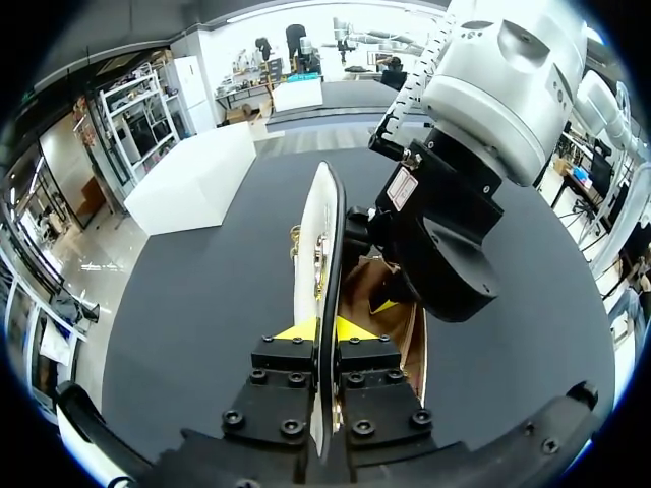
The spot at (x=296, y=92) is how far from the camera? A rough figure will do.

117 centimeters

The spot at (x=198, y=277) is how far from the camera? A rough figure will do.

39 centimeters

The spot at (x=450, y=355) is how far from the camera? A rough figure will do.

25 centimeters

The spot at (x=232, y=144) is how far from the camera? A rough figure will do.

55 centimeters

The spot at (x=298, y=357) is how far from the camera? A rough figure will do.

8 centimeters

